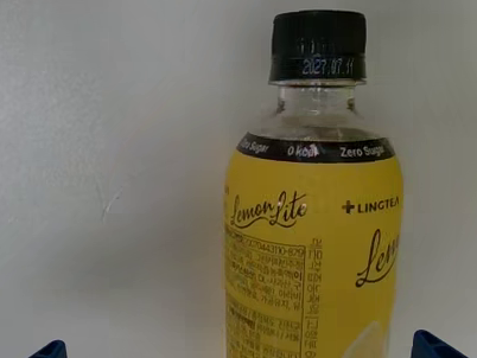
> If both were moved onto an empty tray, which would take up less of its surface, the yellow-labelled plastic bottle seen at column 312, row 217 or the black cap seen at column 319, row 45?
the black cap
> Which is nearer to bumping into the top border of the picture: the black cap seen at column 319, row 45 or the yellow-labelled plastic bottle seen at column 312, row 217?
the black cap
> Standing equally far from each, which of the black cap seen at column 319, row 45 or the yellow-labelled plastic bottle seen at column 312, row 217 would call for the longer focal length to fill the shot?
the black cap
